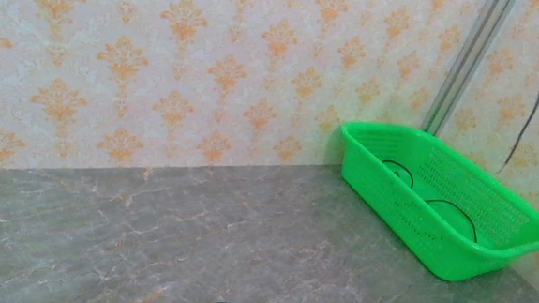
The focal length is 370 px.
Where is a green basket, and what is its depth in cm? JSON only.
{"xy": [461, 221], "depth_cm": 71.8}
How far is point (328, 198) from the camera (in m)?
0.657
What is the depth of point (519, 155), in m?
0.690
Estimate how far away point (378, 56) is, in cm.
65.8
